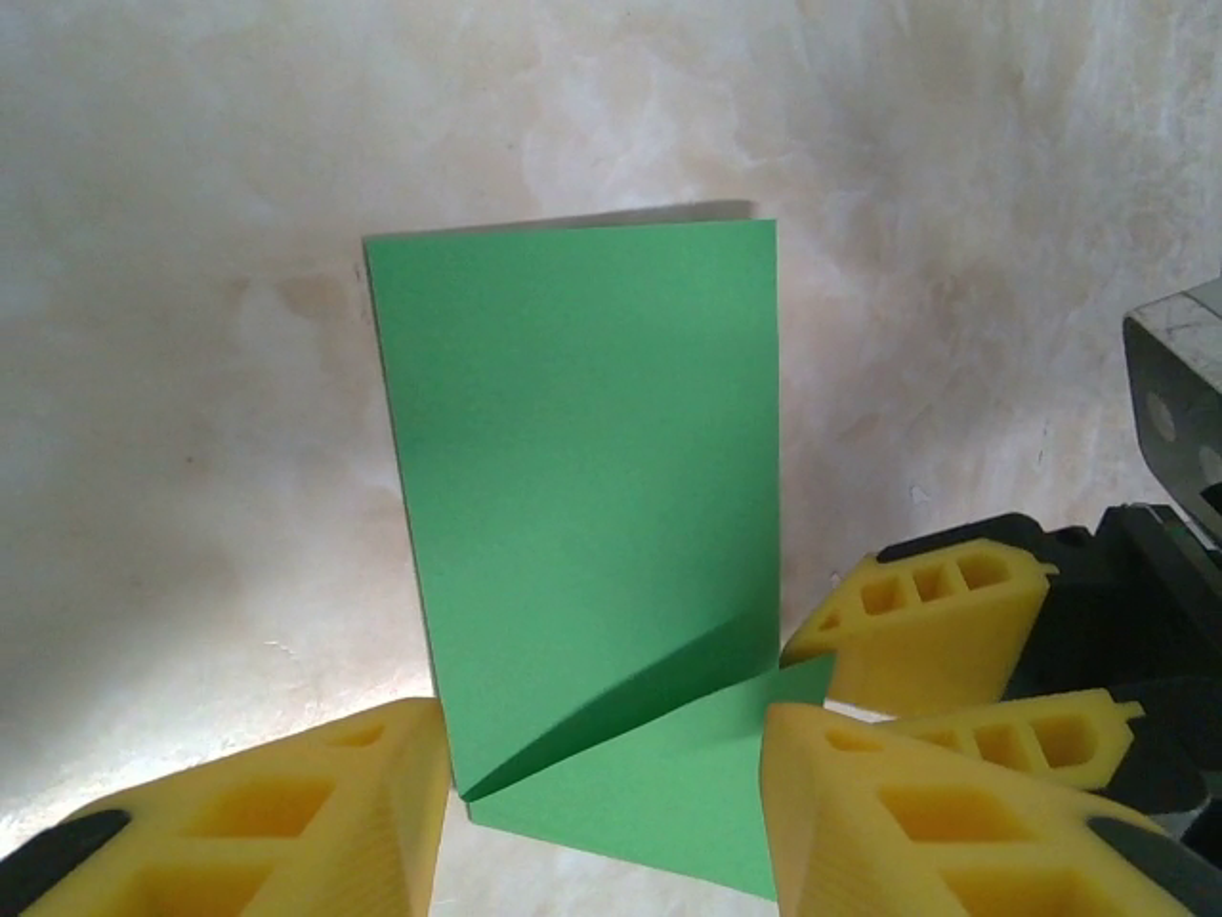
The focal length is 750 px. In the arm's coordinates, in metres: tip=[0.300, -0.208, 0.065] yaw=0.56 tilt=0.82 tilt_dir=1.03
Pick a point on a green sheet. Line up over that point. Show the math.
Green sheet: pixel (583, 373)
Spot straight below the gripper: (402, 635)
Error right in the image ~ 0.039 m
Error up in the image ~ 0.045 m
Image right, in the arm's axes = (cos(yaw), sin(yaw)) = (cos(0.56), sin(0.56)) = (0.847, 0.531)
Image up, in the arm's axes = (-sin(yaw), cos(yaw)) = (-0.531, 0.847)
Move = error right * image right + error up * image up = 0.039 * (0.847, 0.531) + 0.045 * (-0.531, 0.847) = (0.009, 0.059) m
Goal = tip + move = (0.300, -0.208) + (0.009, 0.059) = (0.309, -0.149) m
Distance to move = sqrt(0.009**2 + 0.059**2) = 0.060 m
Already lined up (within 0.02 m)? 0.060 >= 0.02, so no
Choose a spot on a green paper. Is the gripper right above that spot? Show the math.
Green paper: pixel (663, 797)
Spot straight below the gripper: (402, 635)
Error right in the image ~ 0.063 m
Error up in the image ~ -0.054 m
Image right, in the arm's axes = (cos(yaw), sin(yaw)) = (cos(0.56), sin(0.56)) = (0.847, 0.531)
Image up, in the arm's axes = (-sin(yaw), cos(yaw)) = (-0.531, 0.847)
Move = error right * image right + error up * image up = 0.063 * (0.847, 0.531) + (-0.054) * (-0.531, 0.847) = (0.082, -0.012) m
Goal = tip + move = (0.300, -0.208) + (0.082, -0.012) = (0.382, -0.220) m
Distance to move = sqrt(0.082**2 + (-0.012)**2) = 0.083 m
Lined up (within 0.02 m)? 0.083 >= 0.02, so no
